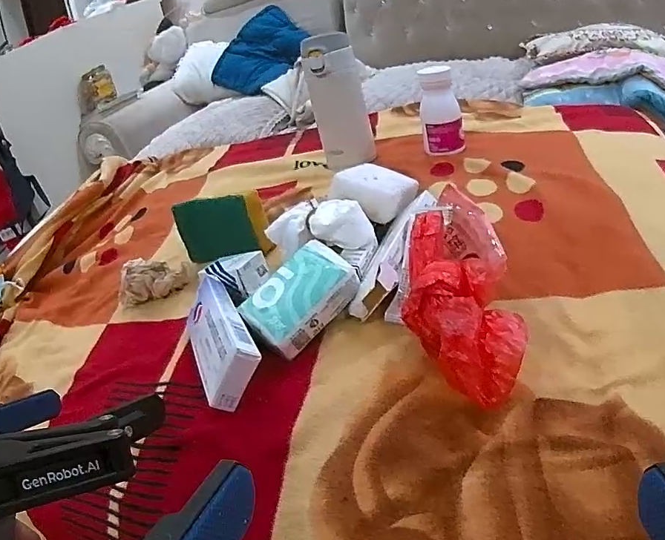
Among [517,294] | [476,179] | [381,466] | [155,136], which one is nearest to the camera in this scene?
[381,466]

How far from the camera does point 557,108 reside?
594 mm

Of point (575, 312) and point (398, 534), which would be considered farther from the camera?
point (575, 312)

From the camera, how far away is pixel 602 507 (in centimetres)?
16.2

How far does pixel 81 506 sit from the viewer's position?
0.861 feet

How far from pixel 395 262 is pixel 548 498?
0.593ft

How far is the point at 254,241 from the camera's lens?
16.90 inches

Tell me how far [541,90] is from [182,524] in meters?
1.182

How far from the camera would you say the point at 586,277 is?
0.944 feet

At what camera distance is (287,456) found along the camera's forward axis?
9.61 inches

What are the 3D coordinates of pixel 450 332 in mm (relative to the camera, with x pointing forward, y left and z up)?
(221, -58, -31)

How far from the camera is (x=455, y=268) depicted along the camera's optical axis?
0.260 meters

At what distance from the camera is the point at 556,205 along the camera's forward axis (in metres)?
0.373

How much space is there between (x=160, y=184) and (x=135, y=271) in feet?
1.229

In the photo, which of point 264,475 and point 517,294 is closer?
point 264,475

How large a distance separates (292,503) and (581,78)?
111.1cm

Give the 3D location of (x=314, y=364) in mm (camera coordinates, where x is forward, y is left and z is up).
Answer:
(299, 13, -62)

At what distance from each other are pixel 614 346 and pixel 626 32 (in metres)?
1.196

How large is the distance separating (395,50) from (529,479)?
1.731 metres

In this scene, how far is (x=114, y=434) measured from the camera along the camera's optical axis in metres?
0.161

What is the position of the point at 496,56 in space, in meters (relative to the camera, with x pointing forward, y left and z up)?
(1.464, -0.545, 0.797)

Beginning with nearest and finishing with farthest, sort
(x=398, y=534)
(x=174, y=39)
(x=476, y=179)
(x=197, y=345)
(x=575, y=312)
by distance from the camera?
(x=398, y=534), (x=575, y=312), (x=197, y=345), (x=476, y=179), (x=174, y=39)

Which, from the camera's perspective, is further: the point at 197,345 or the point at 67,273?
the point at 67,273
